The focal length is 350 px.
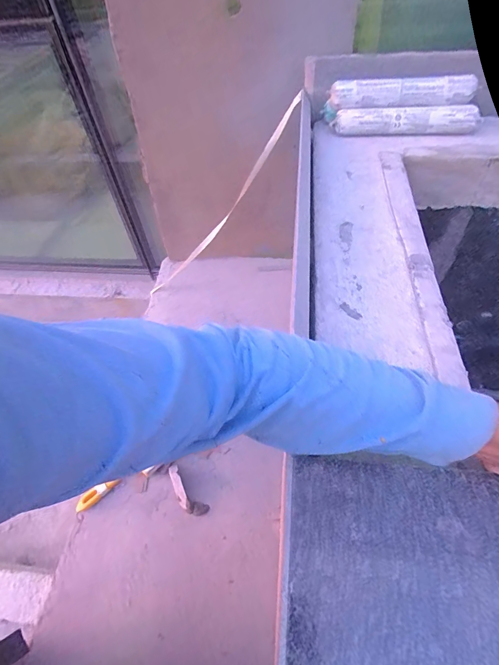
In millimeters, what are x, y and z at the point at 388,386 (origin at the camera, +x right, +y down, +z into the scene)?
(103, 40, 260)

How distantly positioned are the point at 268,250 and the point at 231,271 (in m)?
0.13

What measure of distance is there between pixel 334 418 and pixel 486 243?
2.666ft

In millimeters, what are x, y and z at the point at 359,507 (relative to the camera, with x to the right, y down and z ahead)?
(85, 136, 273)

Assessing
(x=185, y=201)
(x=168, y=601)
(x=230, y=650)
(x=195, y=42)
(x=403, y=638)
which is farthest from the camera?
(x=185, y=201)

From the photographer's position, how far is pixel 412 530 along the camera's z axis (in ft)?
0.86

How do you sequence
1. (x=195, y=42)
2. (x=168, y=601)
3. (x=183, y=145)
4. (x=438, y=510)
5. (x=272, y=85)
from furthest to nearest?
(x=183, y=145), (x=272, y=85), (x=195, y=42), (x=168, y=601), (x=438, y=510)

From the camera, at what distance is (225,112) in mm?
1146

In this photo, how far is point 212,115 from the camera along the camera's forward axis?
113.2cm

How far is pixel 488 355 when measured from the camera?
1175 millimetres

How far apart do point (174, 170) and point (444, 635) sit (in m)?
1.42

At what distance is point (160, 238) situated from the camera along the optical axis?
158.9cm

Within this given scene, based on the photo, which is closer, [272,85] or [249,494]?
[249,494]

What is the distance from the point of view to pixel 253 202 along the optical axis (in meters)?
0.94

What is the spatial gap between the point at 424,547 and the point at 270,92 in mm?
1232

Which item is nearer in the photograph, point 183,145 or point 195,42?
point 195,42

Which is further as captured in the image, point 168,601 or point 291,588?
point 168,601

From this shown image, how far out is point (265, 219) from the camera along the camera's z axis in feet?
3.23

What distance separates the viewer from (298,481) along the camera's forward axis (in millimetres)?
288

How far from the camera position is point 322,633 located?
23.0 centimetres

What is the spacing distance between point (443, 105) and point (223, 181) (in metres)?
0.94

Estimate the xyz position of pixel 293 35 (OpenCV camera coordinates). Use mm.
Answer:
(113, -767, 911)
